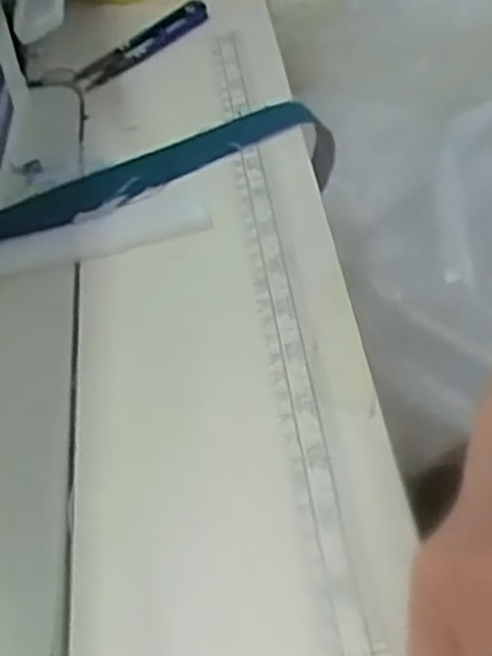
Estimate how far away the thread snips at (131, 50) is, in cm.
50.3
